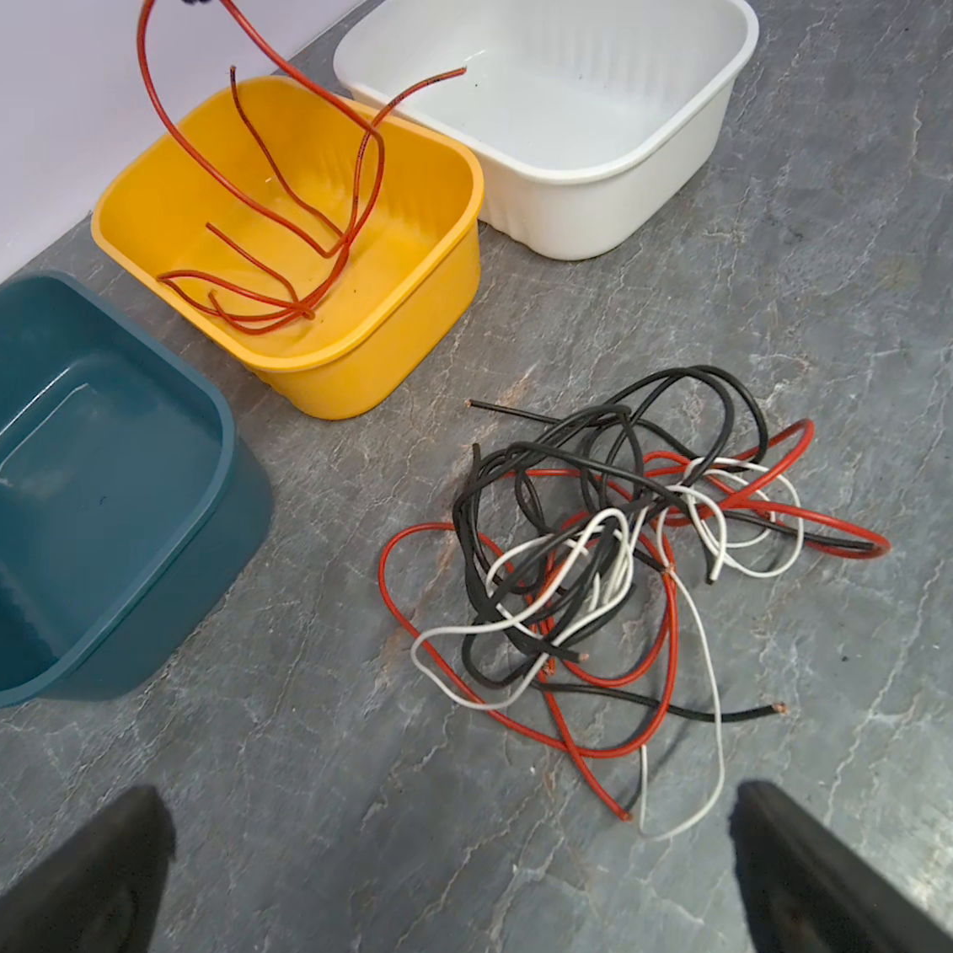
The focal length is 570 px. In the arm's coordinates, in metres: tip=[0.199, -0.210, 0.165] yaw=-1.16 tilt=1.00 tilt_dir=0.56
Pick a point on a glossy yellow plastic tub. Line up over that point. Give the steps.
Glossy yellow plastic tub: at (334, 363)
Where the gripper would land: (516, 835)
Error right in the image ≈ -0.068 m
Error up in the image ≈ 0.188 m
Image right, in the arm's axes = (cos(yaw), sin(yaw)) = (cos(-1.16), sin(-1.16)) = (0.399, -0.917)
Image up, in the arm's axes = (-sin(yaw), cos(yaw)) = (0.917, 0.399)
Move = error right * image right + error up * image up = -0.068 * (0.399, -0.917) + 0.188 * (0.917, 0.399) = (0.145, 0.137) m
New position = tip + move = (0.199, -0.210) + (0.145, 0.137) = (0.344, -0.073) m
Length of the move = sqrt(0.145^2 + 0.137^2) = 0.199 m
Lined up before the move (within 0.02 m)? 0.199 >= 0.02, so no
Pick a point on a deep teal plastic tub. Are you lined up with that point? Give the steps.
Deep teal plastic tub: at (53, 486)
Where the gripper would land: (516, 835)
Error right in the image ≈ -0.277 m
Error up in the image ≈ 0.182 m
Image right, in the arm's axes = (cos(yaw), sin(yaw)) = (cos(-1.16), sin(-1.16)) = (0.399, -0.917)
Image up, in the arm's axes = (-sin(yaw), cos(yaw)) = (0.917, 0.399)
Move = error right * image right + error up * image up = -0.277 * (0.399, -0.917) + 0.182 * (0.917, 0.399) = (0.056, 0.327) m
New position = tip + move = (0.199, -0.210) + (0.056, 0.327) = (0.255, 0.117) m
Length of the move = sqrt(0.056^2 + 0.327^2) = 0.332 m
Lined up (within 0.02 m)? 0.332 >= 0.02, so no
